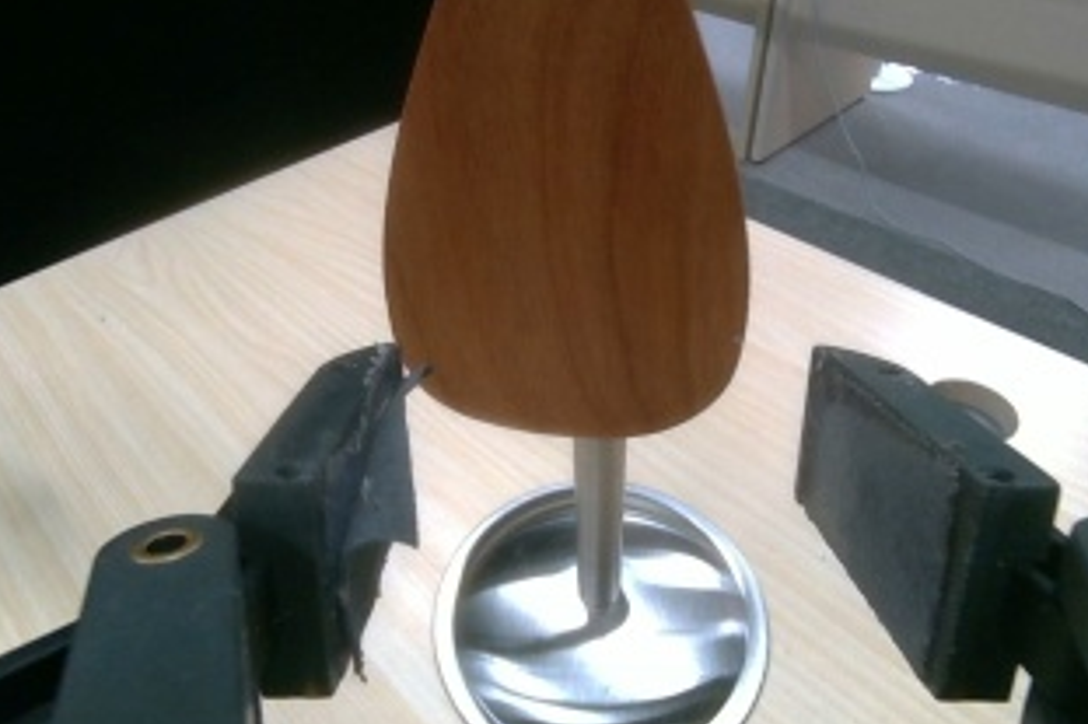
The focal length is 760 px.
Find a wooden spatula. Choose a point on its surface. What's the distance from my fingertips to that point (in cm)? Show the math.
Where the fingertips would meet: pixel (594, 390), depth ≈ 11.2 cm
Wooden spatula: pixel (568, 229), depth ≈ 14.4 cm
Ahead = object depth − fingertip depth = 14.4 − 11.2 = 3.2 cm
Right of the fingertips ≈ -0.2 cm
Down from the fingertips ≈ -2.9 cm
Distance = √(ahead² + right² + down²) = √(3.2² + (-0.2)² + (-2.9)²) = 4.3 cm
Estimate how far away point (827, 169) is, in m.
1.981
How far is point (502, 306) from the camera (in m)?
0.157
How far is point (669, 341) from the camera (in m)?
0.157
